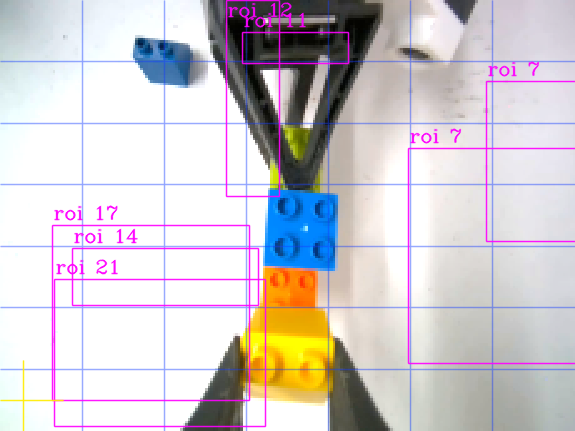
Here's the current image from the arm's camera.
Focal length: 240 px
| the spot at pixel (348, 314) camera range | 19.8 cm |
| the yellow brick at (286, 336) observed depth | 8.1 cm |
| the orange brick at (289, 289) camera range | 11.2 cm |
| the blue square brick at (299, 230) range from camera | 10.5 cm |
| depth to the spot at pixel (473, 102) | 24.1 cm |
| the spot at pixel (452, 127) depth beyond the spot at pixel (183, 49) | 3.6 cm |
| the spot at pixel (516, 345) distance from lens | 21.1 cm |
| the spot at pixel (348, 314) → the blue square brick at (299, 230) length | 12.4 cm |
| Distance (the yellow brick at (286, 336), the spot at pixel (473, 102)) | 28.0 cm |
